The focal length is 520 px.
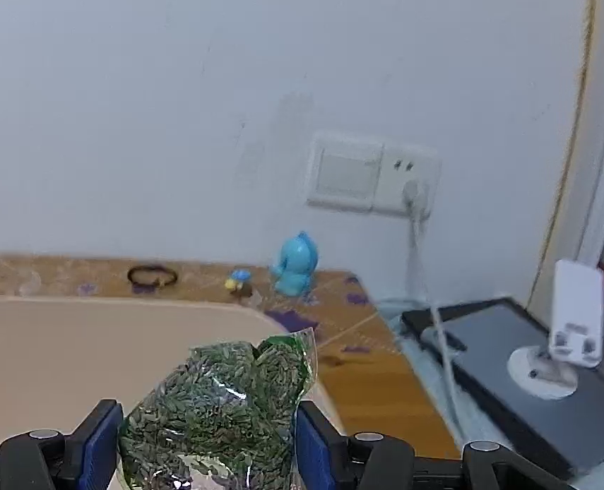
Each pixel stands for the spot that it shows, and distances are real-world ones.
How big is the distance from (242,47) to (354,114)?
158mm

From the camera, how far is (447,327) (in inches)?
26.26

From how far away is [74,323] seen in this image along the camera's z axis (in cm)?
29.7

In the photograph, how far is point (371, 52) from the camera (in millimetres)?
617

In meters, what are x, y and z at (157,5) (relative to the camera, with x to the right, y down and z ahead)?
(-0.153, -0.276, 0.542)

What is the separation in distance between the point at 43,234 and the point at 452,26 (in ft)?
1.92

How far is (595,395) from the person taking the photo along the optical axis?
573 millimetres

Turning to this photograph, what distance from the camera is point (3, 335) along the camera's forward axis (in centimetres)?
28.6

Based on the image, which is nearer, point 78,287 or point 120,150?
point 78,287

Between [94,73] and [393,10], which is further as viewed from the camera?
[393,10]

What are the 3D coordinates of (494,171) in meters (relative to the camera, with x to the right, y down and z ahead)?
(0.275, -0.107, 0.712)

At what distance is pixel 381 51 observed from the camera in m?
0.62

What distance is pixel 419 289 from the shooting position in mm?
755

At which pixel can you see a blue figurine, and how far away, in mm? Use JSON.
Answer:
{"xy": [292, 266], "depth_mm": 604}

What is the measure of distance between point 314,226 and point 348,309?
131 mm

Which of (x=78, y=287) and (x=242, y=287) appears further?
(x=242, y=287)

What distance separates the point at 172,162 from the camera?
0.61 metres

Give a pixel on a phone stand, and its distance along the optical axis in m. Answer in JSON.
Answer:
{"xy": [557, 390], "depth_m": 0.571}

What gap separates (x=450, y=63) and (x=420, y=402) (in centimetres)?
42.6
